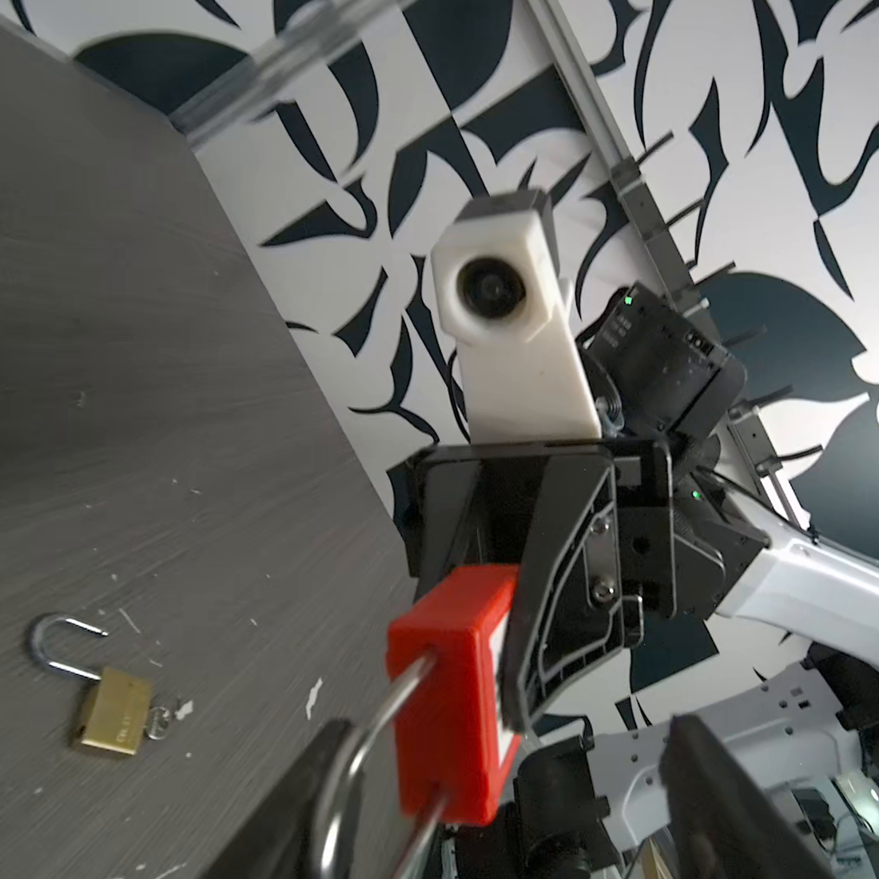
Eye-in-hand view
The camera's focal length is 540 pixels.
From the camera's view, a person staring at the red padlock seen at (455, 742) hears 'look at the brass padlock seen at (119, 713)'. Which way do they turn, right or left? Left
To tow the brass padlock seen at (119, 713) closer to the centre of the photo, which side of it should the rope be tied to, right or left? Right
